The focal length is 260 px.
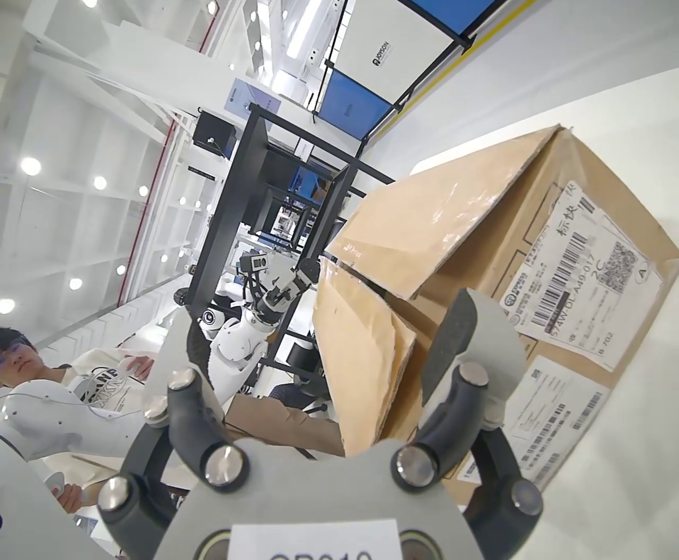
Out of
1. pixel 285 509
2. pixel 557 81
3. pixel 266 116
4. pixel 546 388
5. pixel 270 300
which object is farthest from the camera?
pixel 557 81

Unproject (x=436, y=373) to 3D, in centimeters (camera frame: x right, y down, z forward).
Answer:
(3.7, 3.2, 8.8)

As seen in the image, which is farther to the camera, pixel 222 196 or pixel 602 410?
pixel 222 196

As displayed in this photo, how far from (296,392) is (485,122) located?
2.052 metres

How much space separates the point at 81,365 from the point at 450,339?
42.14 inches

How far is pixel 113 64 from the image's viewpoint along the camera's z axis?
3.038 metres

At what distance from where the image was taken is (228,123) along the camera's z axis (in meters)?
3.327

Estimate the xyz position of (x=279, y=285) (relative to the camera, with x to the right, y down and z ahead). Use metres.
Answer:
(-0.094, 0.013, 0.496)

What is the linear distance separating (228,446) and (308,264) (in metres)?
0.495

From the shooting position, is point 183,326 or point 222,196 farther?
point 222,196

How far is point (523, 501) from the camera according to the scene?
61mm

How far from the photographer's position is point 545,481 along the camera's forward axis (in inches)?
7.55

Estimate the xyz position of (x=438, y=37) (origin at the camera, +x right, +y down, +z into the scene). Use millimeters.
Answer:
(985, -2141, 2084)

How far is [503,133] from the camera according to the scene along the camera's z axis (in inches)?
16.05

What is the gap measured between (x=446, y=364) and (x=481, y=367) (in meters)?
0.012

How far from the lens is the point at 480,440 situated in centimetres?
7.9

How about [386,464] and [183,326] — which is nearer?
[386,464]

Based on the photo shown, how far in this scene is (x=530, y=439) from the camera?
175 mm

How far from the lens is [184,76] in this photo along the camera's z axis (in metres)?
3.165

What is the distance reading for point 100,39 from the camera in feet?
9.499

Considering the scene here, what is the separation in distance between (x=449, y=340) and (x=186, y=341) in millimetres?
94

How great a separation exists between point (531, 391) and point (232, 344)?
0.519 m

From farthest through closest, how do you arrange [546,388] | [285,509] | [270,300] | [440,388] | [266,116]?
[266,116] → [270,300] → [546,388] → [440,388] → [285,509]
